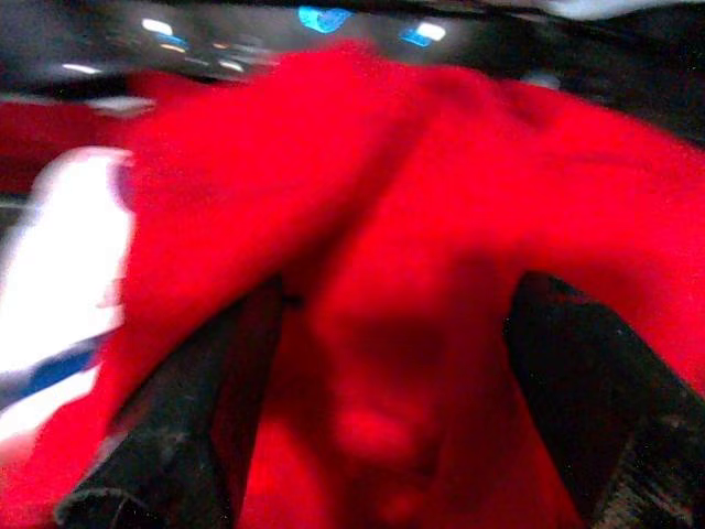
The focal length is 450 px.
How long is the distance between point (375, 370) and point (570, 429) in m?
0.04

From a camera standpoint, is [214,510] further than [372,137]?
No

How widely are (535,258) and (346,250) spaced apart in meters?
0.04

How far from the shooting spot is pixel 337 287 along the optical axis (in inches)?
3.86

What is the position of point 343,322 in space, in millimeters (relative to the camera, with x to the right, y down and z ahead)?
(-2, 14, 100)

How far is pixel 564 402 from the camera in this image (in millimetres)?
75

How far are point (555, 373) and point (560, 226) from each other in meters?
0.04

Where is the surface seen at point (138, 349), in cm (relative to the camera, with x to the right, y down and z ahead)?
(-3.3, 1.4, 6.9)

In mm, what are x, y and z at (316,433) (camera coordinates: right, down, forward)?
(-9, 41, 105)

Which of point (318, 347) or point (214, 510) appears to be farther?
point (318, 347)

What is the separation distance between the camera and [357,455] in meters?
0.10

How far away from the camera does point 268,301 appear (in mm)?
88

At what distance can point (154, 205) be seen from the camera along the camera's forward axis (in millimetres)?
68

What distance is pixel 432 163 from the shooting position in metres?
0.10

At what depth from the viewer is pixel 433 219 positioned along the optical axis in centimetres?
9.9

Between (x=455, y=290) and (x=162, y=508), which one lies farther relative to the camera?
(x=455, y=290)

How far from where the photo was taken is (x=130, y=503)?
53mm

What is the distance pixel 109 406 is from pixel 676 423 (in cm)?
7.8

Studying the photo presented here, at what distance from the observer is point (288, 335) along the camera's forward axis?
0.341 ft

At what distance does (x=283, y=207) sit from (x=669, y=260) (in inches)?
3.34

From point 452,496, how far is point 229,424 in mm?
57
